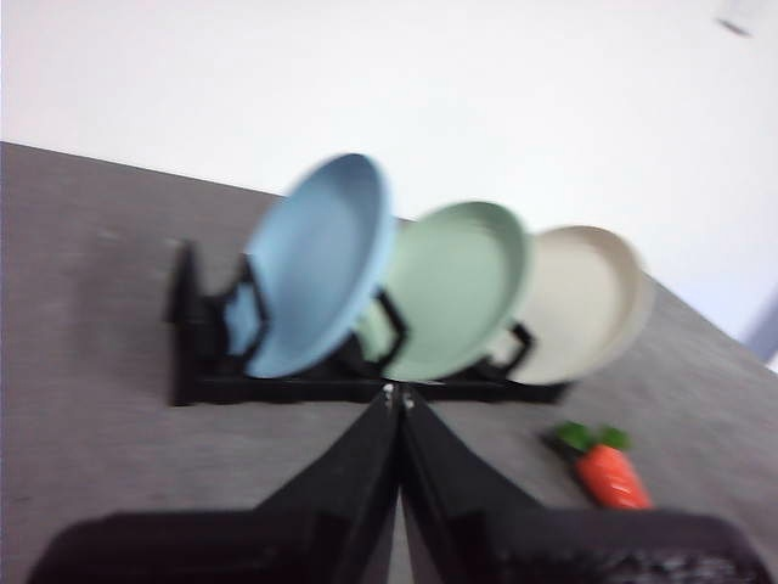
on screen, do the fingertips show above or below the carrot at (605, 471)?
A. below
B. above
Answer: B.
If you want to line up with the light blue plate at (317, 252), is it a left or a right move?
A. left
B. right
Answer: A.
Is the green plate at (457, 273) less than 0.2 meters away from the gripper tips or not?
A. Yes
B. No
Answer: B.
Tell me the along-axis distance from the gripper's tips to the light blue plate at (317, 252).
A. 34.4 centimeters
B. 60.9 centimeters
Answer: A.
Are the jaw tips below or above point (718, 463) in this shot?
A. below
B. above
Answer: B.
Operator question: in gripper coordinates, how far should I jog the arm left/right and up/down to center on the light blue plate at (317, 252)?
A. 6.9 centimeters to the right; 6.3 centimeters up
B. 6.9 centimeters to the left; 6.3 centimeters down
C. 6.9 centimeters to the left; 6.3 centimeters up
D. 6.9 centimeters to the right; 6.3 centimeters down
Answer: B.
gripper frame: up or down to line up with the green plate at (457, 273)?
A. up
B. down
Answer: B.
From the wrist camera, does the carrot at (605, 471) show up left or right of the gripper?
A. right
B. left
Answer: A.
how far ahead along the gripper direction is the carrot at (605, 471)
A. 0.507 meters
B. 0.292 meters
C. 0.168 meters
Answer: B.
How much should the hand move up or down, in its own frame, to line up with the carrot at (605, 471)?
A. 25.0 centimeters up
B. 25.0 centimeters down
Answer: B.
